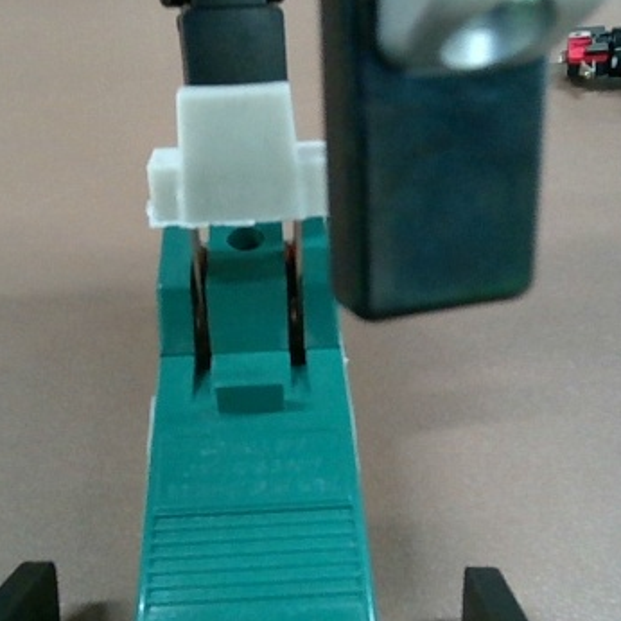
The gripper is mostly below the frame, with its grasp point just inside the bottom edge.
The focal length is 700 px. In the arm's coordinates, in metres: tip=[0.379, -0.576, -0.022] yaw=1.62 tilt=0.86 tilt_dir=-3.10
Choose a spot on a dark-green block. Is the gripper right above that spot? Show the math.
Dark-green block: pixel (255, 516)
Where the gripper would land: (259, 608)
Offset right in the image ≈ 0.001 m
Offset up in the image ≈ 0.000 m
Image right, in the arm's axes = (cos(yaw), sin(yaw)) = (cos(1.62), sin(1.62)) = (-0.049, 0.999)
Image up, in the arm's axes = (-sin(yaw), cos(yaw)) = (-0.999, -0.049)
Move = offset right × image right + offset up × image up = 0.001 × (-0.049, 0.999) + 0.000 × (-0.999, -0.049) = (0.000, 0.001) m
Goal = tip + move = (0.379, -0.576) + (0.000, 0.001) = (0.379, -0.575) m
Length of the move = √(0.000² + 0.001²) = 0.001 m
Lined up (within 0.02 m)? 0.001 < 0.02, so yes
